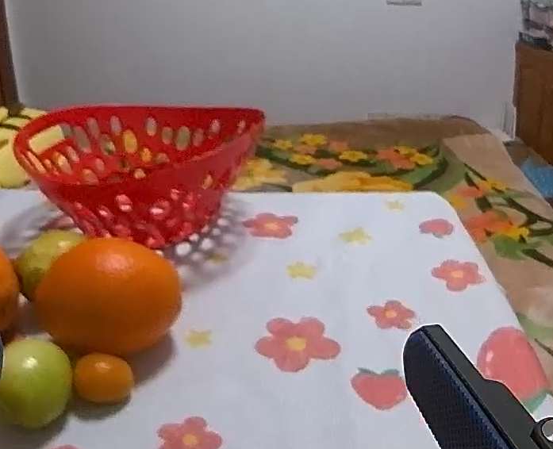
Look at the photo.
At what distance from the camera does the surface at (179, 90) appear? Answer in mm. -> about 2262 mm
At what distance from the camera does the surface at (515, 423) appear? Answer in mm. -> about 76 mm
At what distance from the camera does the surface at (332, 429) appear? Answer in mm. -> about 258 mm
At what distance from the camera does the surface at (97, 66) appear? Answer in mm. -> about 2205 mm
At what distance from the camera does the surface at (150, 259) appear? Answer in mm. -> about 294 mm
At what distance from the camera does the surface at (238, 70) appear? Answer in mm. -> about 2211 mm
